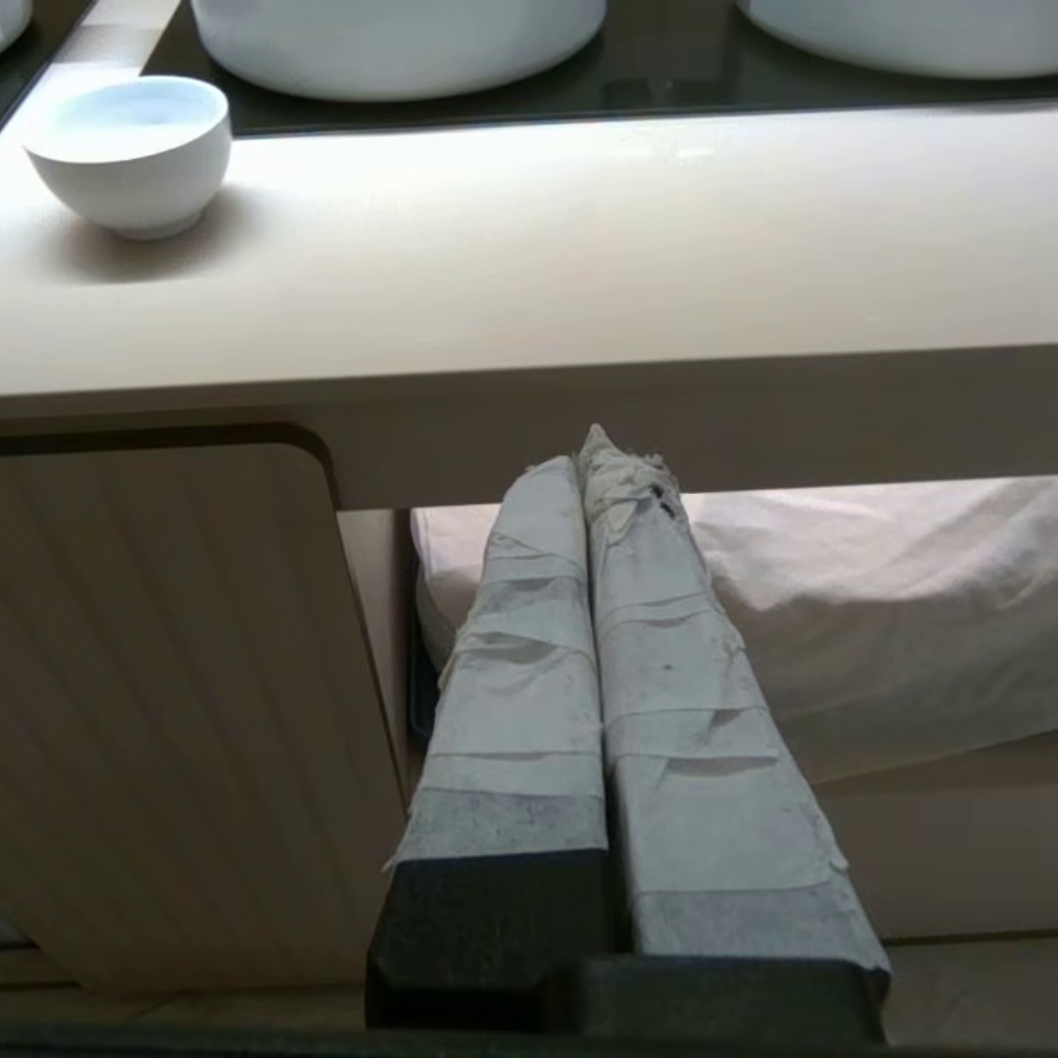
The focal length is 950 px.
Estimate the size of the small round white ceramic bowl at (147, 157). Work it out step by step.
Real size ≈ 10.0 cm
Endpoints: (31, 157), (228, 157)
Size in pixels = 228 − 31 = 197 px
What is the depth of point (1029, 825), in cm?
90.3
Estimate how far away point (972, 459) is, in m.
0.504
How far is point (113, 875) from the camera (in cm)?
83.5
